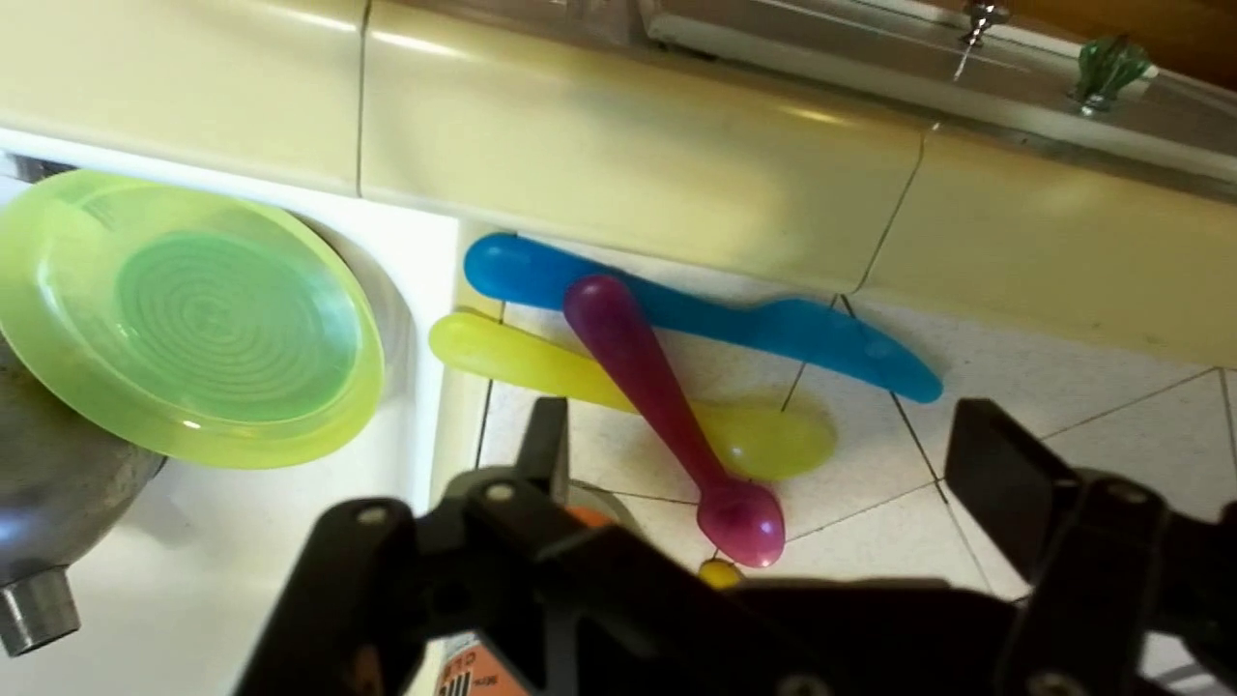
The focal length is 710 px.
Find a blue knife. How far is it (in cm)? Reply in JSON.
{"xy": [714, 325], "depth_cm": 23.9}
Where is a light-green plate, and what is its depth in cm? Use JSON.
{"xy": [237, 318], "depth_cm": 37.5}
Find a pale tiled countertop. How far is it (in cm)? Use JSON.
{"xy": [1025, 368], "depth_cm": 26.0}
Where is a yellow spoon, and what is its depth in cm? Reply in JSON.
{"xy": [531, 362], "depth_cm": 24.5}
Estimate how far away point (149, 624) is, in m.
0.587
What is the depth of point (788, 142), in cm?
20.0
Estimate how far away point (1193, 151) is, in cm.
30.0
